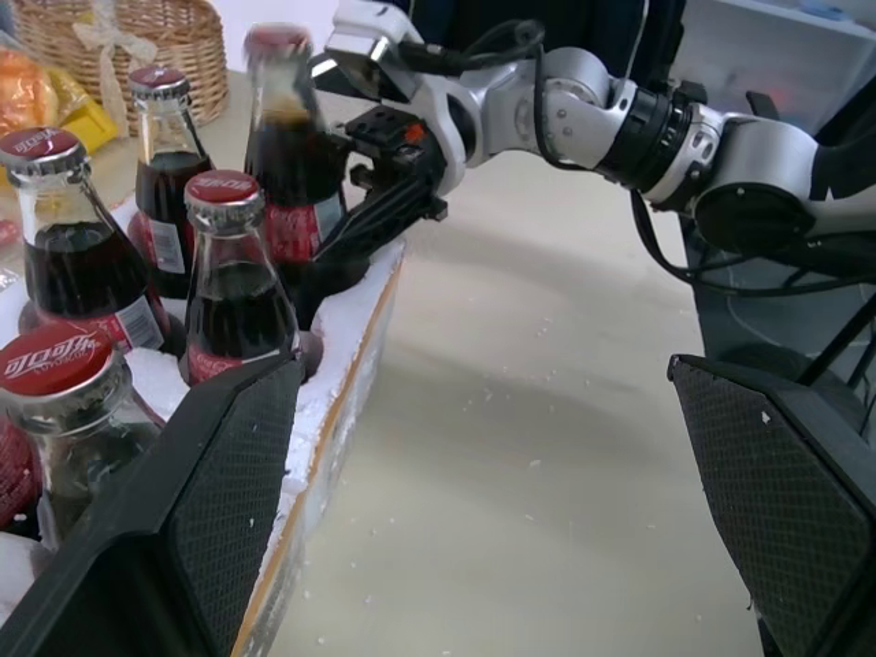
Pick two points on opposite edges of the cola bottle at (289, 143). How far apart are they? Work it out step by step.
Physical size ≈ 12.7 cm
Endpoints: (256, 28), (334, 293)
Size in the image = √((334 − 256)² + (293 − 28)²) = 276 px
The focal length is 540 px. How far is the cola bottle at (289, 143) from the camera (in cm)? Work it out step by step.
Distance from the camera = focal length × physical size ÷ size in the image = 540 × 12.7 ÷ 276 = 24.8 cm
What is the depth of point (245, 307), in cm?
22.1
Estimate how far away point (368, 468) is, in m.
0.322
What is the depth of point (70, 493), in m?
0.150
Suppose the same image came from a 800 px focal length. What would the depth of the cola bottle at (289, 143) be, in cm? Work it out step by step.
Distance from the camera = focal length × physical size ÷ size in the image = 800 × 12.7 ÷ 276 = 36.8 cm
